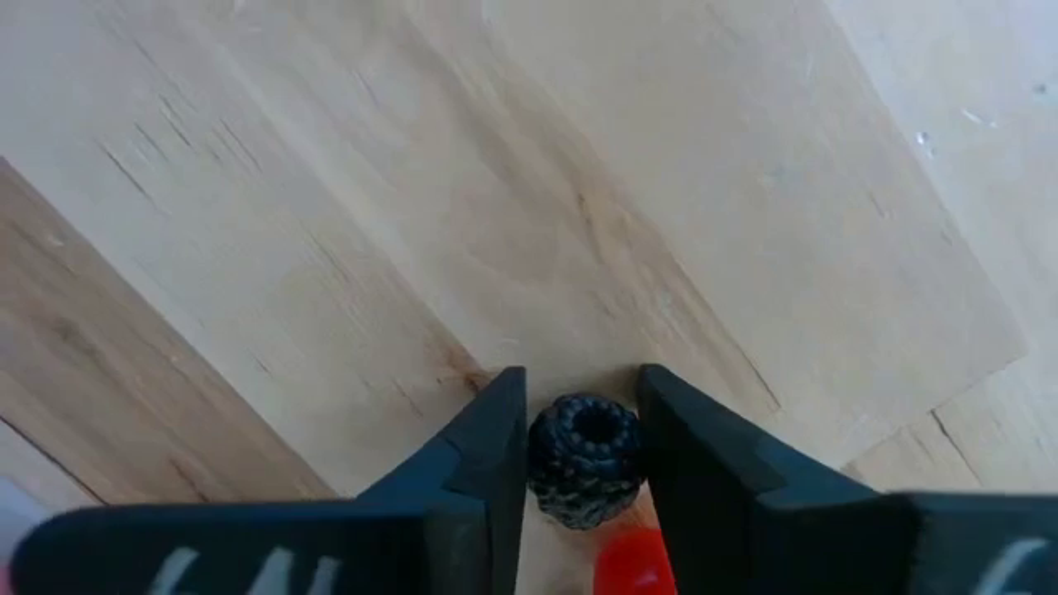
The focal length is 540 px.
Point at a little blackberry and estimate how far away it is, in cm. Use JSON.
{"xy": [586, 470], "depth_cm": 9.1}
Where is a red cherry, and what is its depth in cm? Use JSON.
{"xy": [633, 571], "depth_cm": 10.3}
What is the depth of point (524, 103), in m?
0.094
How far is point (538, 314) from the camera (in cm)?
10.4
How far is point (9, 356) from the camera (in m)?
0.105
